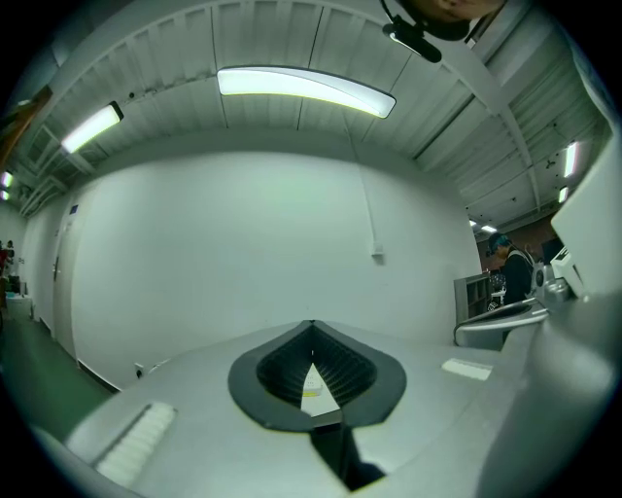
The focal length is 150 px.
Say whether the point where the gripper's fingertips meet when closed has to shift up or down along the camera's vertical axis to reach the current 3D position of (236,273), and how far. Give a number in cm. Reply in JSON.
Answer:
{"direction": "down", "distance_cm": 9.9}

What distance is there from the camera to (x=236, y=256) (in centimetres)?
83.1

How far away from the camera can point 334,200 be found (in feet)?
3.52

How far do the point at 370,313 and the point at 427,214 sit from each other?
1.20 m

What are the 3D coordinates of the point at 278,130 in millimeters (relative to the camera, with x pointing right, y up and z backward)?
(-319, 1161, -1204)

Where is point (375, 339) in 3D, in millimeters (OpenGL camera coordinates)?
(414, -587, -801)

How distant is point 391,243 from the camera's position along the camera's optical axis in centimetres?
107.1

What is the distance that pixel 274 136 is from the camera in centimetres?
117.1

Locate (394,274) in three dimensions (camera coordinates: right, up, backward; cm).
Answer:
(62.3, -20.0, -100.2)

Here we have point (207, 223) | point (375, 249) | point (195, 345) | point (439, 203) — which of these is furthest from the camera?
point (439, 203)

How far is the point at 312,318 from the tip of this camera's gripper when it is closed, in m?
0.79

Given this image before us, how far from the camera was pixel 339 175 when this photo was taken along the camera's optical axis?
3.799 ft

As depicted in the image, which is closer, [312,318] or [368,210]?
[312,318]

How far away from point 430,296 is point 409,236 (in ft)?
1.79

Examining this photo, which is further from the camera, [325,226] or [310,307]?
[325,226]

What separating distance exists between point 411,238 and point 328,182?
860 millimetres

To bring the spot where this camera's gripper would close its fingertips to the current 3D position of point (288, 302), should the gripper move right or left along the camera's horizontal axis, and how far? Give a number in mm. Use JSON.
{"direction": "left", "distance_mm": 139}

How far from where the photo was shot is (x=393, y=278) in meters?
0.99

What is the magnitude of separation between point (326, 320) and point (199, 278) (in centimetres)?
80.4

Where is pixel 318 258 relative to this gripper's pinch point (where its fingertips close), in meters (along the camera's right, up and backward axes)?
(0.040, -0.011, -0.816)

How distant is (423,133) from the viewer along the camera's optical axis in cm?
117.1

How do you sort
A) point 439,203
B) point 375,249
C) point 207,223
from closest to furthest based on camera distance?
point 207,223, point 375,249, point 439,203

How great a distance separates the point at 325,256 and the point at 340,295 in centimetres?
26.7

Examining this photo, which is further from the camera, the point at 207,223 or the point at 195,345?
the point at 207,223

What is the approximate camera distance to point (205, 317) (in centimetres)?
69.6

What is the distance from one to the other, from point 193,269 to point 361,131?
76.00 inches

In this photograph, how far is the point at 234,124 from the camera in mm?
1108
